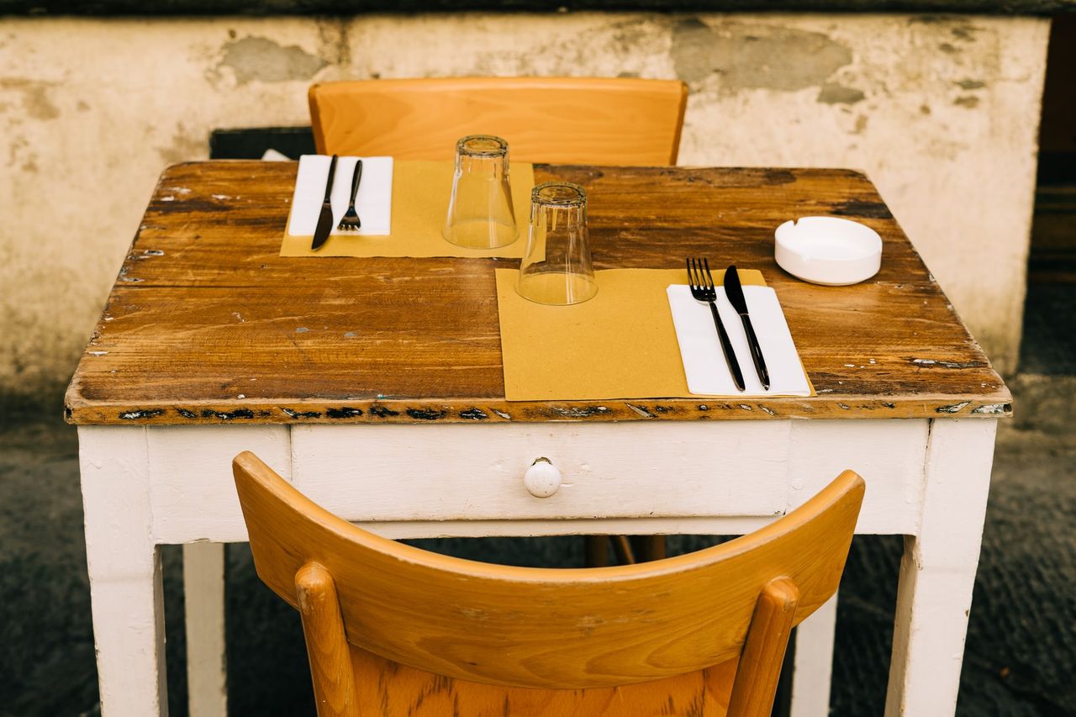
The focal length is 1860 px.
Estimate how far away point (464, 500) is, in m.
1.783
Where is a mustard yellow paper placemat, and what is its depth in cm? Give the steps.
Location: (598, 340)
Opposite edges: (503, 353), (765, 284)
Size in the image = √((765 − 503)² + (353 − 284)²) = 271 px
Real size ≈ 26.4 cm
Depth = focal length × real size ÷ size in the image = 1860 × 26.4 ÷ 271 = 181.2 cm
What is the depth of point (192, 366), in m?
1.754
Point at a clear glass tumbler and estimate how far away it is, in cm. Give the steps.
Location: (557, 248)
Opposite edges: (556, 305), (558, 182)
Size in the image = √((558 − 556)² + (305 − 182)²) = 123 px
Real size ≈ 12.4 cm
Depth = focal length × real size ÷ size in the image = 1860 × 12.4 ÷ 123 = 187.5 cm
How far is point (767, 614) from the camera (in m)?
1.495
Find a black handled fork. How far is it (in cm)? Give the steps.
Location: (710, 297)
Opposite edges: (693, 259), (742, 389)
Size in the image = √((742 − 693)² + (389 − 259)²) = 139 px
Real size ≈ 14.4 cm
Depth = focal length × real size ÷ size in the image = 1860 × 14.4 ÷ 139 = 192.7 cm
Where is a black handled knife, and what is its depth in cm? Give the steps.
Location: (748, 329)
Opposite edges: (727, 268), (767, 390)
Size in the image = √((767 − 727)² + (390 − 268)²) = 128 px
Real size ≈ 13.0 cm
Depth = focal length × real size ÷ size in the image = 1860 × 13.0 ÷ 128 = 188.9 cm
